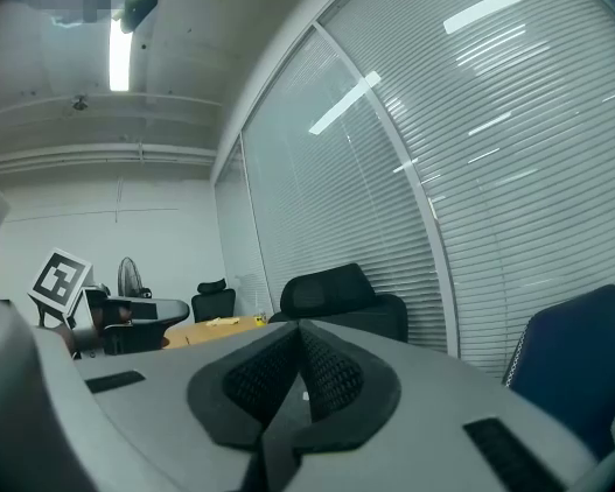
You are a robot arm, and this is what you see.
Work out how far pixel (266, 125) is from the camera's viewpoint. About 107.4cm.
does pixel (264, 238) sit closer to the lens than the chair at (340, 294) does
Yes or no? No.
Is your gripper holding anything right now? No, there is nothing held between my gripper's fingers.
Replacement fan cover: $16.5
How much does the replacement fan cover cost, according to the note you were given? The replacement fan cover costs $16.5.
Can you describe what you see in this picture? My gripper is in the foreground of an office-like room with dark chairs, a table, a fan, a black-and-white square marker and glass partitions with blinds.
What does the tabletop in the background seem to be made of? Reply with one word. Wood
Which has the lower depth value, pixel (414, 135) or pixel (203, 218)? Pixel (414, 135).
